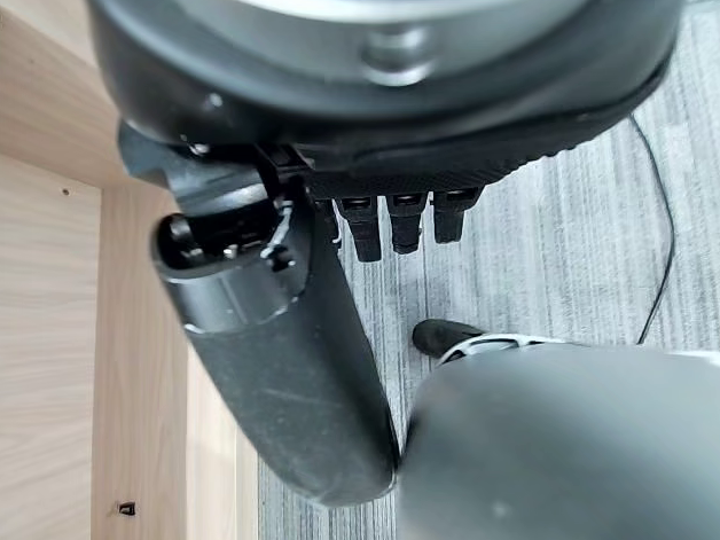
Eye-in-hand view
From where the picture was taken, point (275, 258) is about 6.3 cm away.
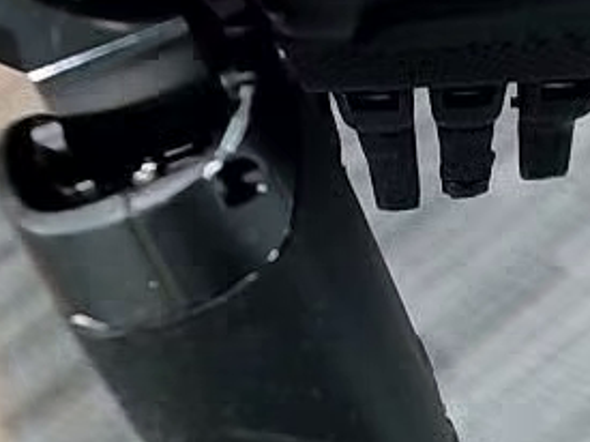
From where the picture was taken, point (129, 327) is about 7.3 cm away.
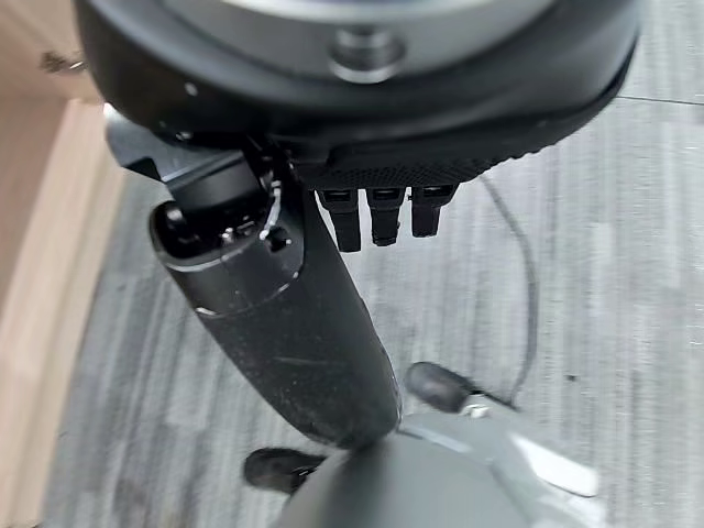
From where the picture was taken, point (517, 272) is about 56.4 cm away.
